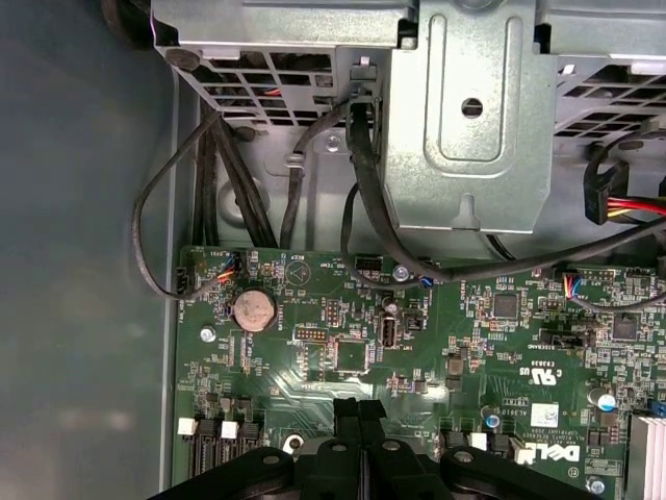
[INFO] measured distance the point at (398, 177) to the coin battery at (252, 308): 11 cm
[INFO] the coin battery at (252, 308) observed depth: 20 cm
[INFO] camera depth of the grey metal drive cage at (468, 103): 12 cm
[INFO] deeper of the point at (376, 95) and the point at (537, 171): The point at (376, 95)
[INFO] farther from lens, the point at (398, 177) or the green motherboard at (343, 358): The green motherboard at (343, 358)
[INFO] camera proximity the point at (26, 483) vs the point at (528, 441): The point at (26, 483)
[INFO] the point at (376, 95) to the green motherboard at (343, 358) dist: 12 cm
